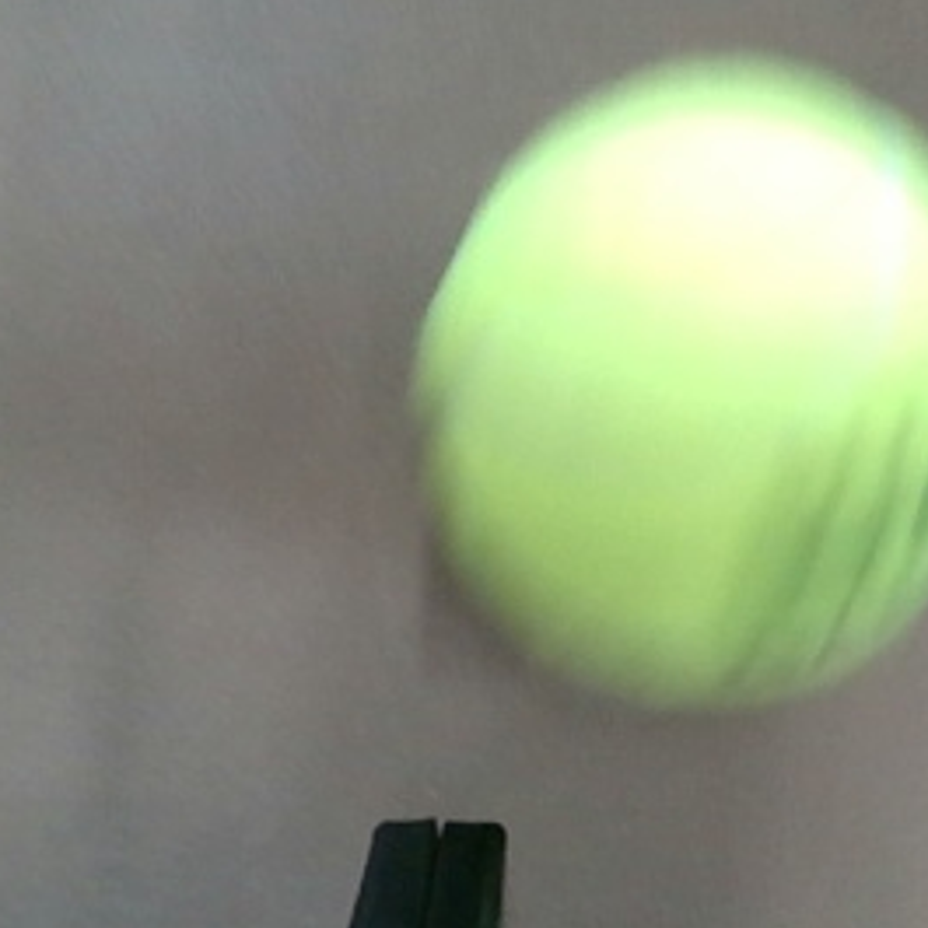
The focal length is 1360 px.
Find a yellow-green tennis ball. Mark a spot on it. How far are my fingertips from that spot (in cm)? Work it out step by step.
Where the fingertips would meet: pixel (440, 903), depth ≈ 16.4 cm
Yellow-green tennis ball: pixel (712, 355), depth ≈ 15.4 cm
Forward = object depth - fingertip depth = 15.4 - 16.4 = -1.0 cm
Right of the fingertips ≈ 3.2 cm
Down from the fingertips ≈ -6.6 cm
Straight-line distance = √(forward² + right² + down²) = √((-1.0)² + 3.2² + (-6.6)²) = 7.4 cm
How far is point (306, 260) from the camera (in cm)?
18.7
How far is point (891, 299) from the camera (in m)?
0.159
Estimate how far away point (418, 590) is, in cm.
19.5
